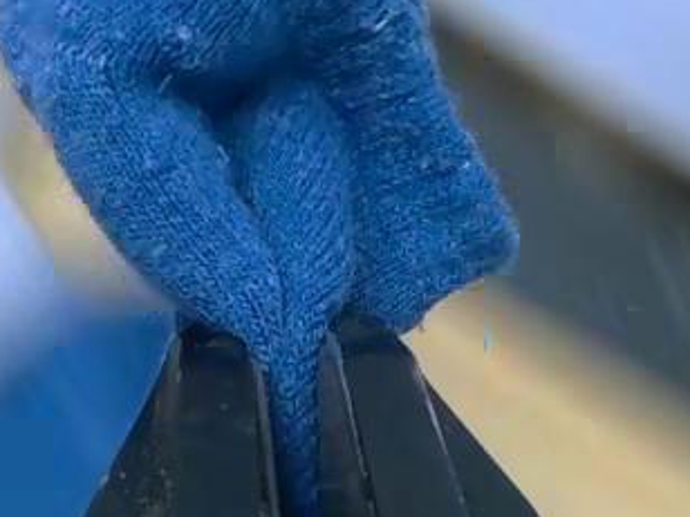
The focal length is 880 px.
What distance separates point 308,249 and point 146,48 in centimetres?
2.7

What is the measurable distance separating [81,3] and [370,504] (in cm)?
5.8

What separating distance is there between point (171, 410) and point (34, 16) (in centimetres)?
4.8

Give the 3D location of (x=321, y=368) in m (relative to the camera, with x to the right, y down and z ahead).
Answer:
(-0.002, 0.011, 0.085)

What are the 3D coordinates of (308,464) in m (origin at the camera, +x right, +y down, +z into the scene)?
(-0.003, 0.019, 0.081)

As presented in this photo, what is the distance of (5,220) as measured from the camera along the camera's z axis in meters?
0.224

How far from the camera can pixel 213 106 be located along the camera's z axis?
0.315 feet

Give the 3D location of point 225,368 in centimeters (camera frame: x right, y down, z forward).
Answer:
(-1.1, 1.0, 8.2)

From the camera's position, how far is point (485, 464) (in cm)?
7.4

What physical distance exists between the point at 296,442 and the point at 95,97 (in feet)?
0.132

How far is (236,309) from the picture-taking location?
87 millimetres

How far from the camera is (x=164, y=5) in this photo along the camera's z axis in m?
0.087

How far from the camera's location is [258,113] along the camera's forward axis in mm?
97

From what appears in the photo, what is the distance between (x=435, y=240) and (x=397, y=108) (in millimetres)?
15

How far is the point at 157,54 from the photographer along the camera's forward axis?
0.289 feet

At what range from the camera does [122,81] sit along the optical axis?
0.088 m

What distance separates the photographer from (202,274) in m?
0.088
